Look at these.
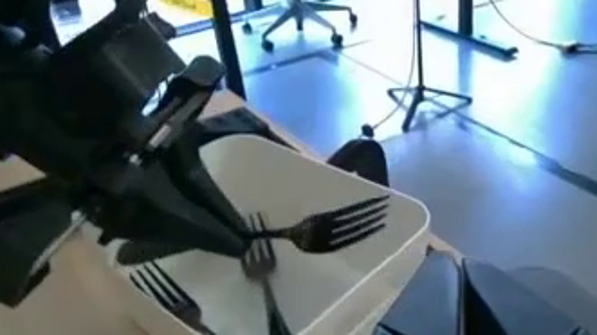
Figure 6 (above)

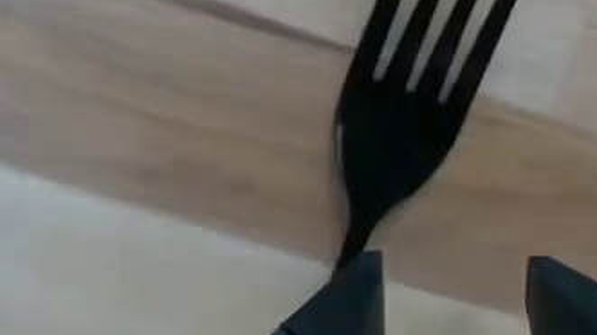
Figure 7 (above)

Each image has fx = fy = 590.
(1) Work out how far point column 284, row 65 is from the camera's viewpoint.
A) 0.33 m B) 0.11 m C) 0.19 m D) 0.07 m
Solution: B
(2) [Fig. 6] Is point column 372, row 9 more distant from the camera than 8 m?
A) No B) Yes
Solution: A
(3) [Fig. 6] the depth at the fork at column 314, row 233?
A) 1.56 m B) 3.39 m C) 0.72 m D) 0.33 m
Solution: D
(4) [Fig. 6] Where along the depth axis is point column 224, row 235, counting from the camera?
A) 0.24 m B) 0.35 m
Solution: B
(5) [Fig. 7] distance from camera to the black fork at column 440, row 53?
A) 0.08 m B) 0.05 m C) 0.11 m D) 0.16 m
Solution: C
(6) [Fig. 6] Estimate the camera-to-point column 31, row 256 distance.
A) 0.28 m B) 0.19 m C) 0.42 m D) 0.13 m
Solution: A
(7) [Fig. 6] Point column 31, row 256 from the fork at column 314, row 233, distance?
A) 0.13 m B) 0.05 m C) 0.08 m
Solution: A
